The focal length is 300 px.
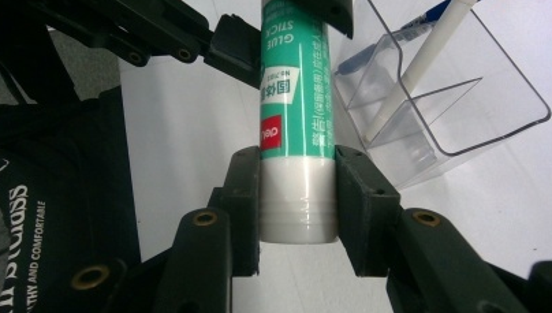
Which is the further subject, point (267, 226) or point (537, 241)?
point (537, 241)

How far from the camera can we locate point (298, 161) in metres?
0.09

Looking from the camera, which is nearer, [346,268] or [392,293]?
[392,293]

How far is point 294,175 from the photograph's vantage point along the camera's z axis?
0.292 ft

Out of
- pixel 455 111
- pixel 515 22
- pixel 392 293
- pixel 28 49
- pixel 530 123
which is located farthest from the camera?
pixel 28 49

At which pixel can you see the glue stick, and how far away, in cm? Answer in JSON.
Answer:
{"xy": [297, 93], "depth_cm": 9.3}

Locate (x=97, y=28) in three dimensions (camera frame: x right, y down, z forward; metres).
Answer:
(-0.068, -0.049, 0.111)

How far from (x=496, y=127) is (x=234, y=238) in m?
0.20

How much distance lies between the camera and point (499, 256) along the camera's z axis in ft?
0.77

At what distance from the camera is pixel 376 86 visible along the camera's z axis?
0.22 m

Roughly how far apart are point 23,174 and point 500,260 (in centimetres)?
39.6

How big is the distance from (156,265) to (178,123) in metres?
0.21

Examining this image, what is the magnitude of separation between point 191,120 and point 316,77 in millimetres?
194

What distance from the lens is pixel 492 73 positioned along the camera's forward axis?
18.9cm

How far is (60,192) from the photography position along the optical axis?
0.851 feet

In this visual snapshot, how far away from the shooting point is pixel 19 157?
0.27 metres

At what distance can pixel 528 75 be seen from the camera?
298 millimetres

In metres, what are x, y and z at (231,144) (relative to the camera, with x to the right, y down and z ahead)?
(-0.039, -0.011, 0.261)
